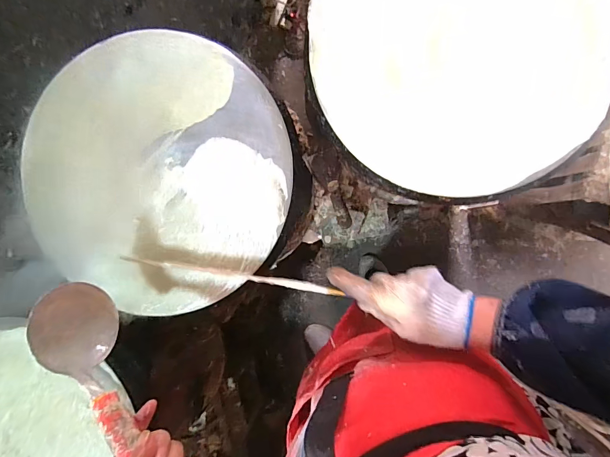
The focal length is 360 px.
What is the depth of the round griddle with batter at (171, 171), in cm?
49.0
